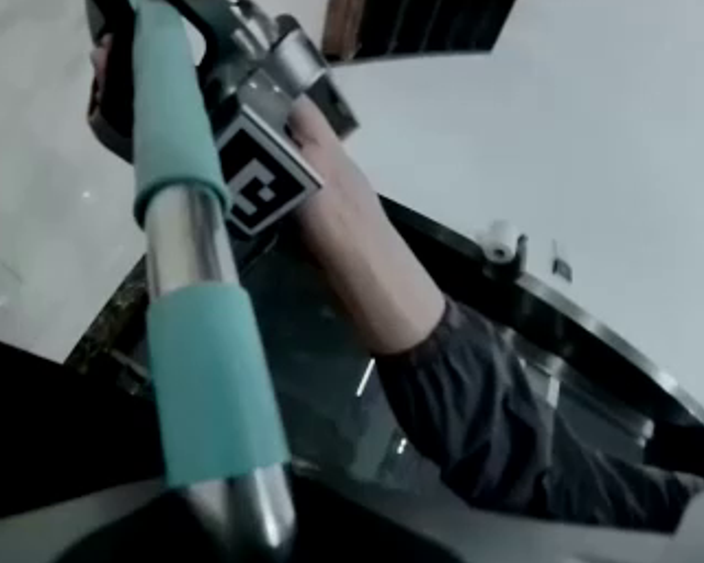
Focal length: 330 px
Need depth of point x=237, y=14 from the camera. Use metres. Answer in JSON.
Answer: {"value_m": 0.157}
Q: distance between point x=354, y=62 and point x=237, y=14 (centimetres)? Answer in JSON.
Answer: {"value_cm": 153.4}
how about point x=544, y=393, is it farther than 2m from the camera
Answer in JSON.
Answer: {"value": false}
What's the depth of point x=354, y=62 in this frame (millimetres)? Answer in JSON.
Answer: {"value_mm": 1434}
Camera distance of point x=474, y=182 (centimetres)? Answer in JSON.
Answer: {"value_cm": 120.9}
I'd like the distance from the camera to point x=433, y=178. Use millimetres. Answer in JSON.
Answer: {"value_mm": 1158}
